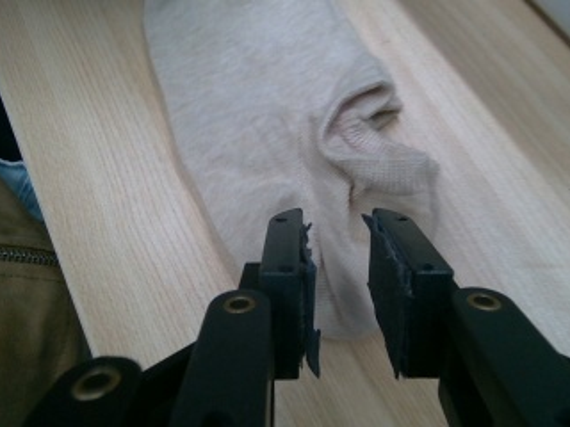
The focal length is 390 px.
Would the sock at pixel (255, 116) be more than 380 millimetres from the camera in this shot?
No
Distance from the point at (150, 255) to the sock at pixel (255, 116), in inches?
roughly 3 inches
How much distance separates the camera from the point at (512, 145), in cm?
Roughly 14 centimetres.
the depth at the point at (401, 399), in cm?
I'd say 13 centimetres.
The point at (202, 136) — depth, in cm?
16 centimetres.
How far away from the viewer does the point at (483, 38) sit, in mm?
Somewhere near 159 millimetres.
